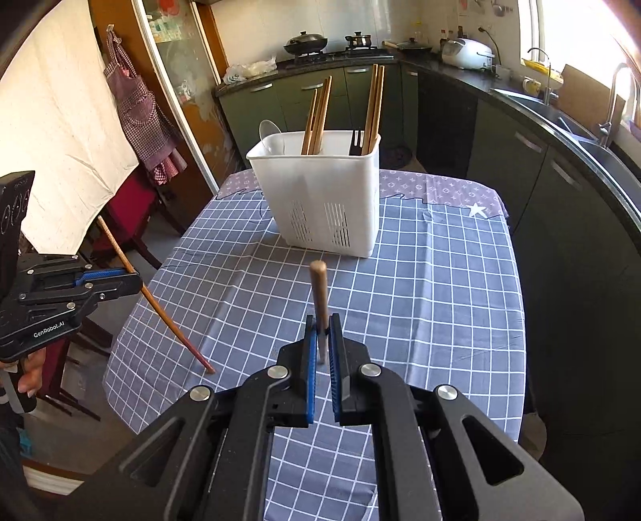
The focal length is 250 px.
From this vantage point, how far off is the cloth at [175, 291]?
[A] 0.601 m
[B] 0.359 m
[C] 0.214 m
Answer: B
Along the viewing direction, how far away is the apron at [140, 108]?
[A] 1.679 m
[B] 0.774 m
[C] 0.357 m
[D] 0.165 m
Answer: B
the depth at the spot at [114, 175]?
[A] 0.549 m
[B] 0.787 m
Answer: B
